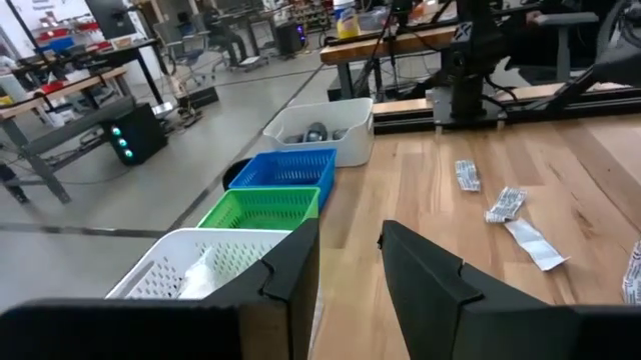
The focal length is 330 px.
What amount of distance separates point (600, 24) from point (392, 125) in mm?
1060

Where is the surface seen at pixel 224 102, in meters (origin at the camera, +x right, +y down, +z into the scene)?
(-1.366, -1.127, 4.534)

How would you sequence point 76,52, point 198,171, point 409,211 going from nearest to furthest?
point 409,211, point 198,171, point 76,52

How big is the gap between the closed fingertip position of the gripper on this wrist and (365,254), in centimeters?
30.8

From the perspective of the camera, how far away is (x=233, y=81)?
5399mm

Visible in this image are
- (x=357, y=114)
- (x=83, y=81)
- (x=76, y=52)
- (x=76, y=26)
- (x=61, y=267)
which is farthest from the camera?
(x=76, y=26)

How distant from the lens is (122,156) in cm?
325.3

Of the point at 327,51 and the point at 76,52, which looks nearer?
the point at 327,51

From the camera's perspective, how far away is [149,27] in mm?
3757

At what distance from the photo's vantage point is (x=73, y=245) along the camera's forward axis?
2.225 metres

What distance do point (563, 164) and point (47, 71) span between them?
4.139 m

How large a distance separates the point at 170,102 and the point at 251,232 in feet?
14.089

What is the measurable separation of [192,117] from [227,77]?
1.448 m

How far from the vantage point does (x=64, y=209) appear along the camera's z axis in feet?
9.032

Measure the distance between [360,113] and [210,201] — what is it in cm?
187.2

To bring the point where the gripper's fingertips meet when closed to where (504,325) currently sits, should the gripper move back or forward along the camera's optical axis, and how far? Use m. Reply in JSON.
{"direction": "back", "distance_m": 0.063}

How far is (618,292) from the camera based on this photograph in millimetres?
294

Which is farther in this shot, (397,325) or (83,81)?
(83,81)

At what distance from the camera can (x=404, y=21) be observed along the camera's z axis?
144.5 centimetres

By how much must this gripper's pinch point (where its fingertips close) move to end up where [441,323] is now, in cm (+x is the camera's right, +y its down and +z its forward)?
(1.4, 1.0, -4.4)

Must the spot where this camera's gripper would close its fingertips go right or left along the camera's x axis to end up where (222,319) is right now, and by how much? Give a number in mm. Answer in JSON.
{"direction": "left", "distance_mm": 21}

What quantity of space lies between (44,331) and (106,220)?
9.498 ft

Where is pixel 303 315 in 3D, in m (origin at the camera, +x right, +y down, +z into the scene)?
(-0.004, 0.031, 0.076)

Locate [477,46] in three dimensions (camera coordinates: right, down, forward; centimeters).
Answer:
(26.0, -22.9, 54.0)

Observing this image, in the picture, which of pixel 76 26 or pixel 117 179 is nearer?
pixel 117 179

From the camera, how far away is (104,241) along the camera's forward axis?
7.161ft

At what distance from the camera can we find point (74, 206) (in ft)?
9.099
